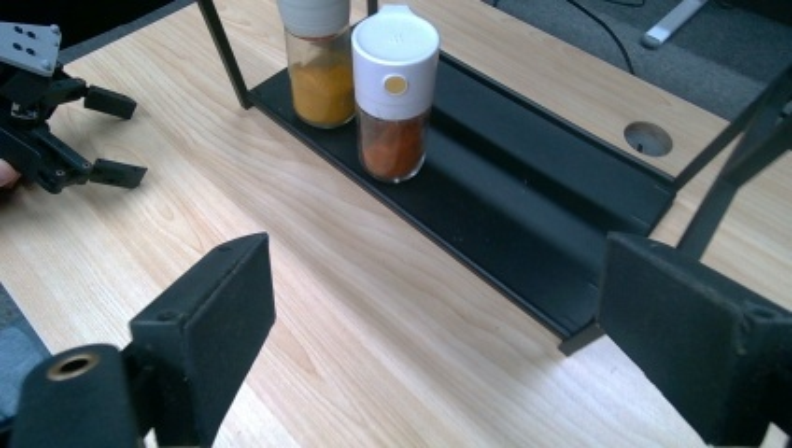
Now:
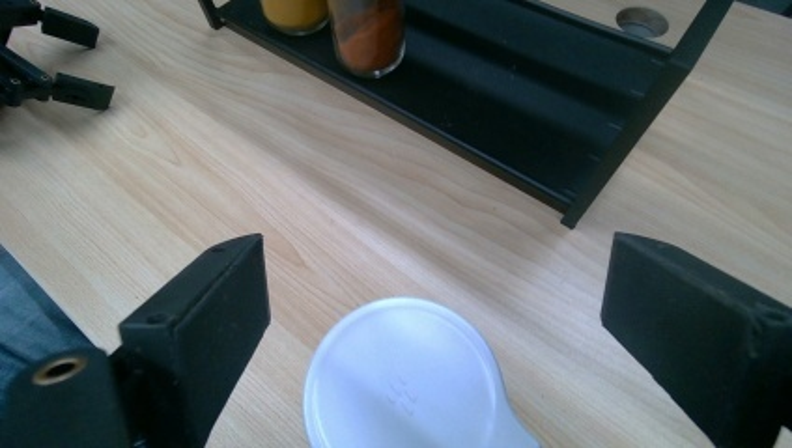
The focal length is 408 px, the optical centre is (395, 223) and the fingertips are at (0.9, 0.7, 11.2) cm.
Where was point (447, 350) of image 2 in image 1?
out of view
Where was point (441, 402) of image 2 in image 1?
out of view
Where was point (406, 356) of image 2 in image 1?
out of view
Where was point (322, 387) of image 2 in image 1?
out of view
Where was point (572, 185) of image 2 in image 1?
[572, 314]
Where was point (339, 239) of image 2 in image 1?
[349, 348]
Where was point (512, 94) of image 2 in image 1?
[522, 210]
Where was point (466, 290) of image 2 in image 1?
[464, 412]
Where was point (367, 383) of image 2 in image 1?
out of view
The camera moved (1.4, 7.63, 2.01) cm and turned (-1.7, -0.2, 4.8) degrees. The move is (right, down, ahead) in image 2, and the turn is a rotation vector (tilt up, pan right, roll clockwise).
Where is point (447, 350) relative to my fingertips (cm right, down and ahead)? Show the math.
Match in image 1: out of view, so can't triangulate
Estimated depth: about 12.4 cm
Right of the camera = (x - centre x) * depth / focal length = (447 - 395) * 12.4 / 408 = 1.6 cm
Down from the camera = (y - centre y) * depth / focal length = (350 - 223) * 12.4 / 408 = 3.9 cm
Offset = (right, down, depth) - fingertips = (1.6, 3.9, 12.4) - (0.9, 0.7, 11.2) = (0.7, 3.2, 1.2) cm
Between the fingers? no
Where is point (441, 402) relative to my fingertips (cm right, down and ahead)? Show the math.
Match in image 1: out of view, so can't triangulate
Estimated depth: about 11.7 cm
Right of the camera = (x - centre x) * depth / focal length = (441 - 395) * 11.7 / 408 = 1.3 cm
Down from the camera = (y - centre y) * depth / focal length = (402 - 223) * 11.7 / 408 = 5.1 cm
Offset = (right, down, depth) - fingertips = (1.3, 5.1, 11.7) - (0.9, 0.7, 11.2) = (0.4, 4.4, 0.5) cm
Between the fingers? no
